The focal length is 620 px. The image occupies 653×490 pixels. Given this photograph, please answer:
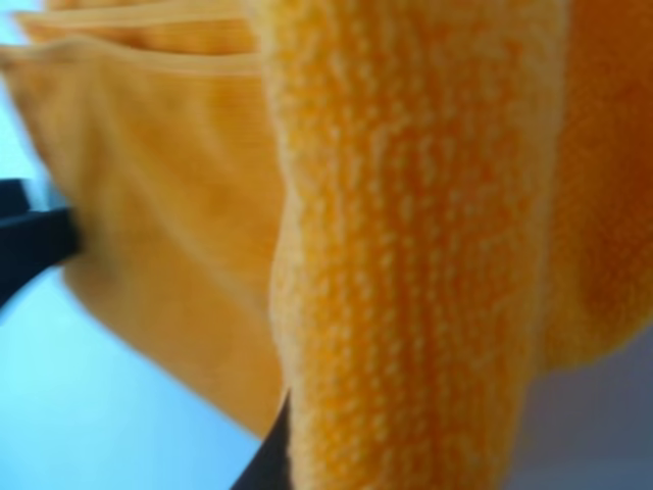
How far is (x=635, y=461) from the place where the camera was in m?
0.130

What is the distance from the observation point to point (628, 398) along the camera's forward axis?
0.421 feet
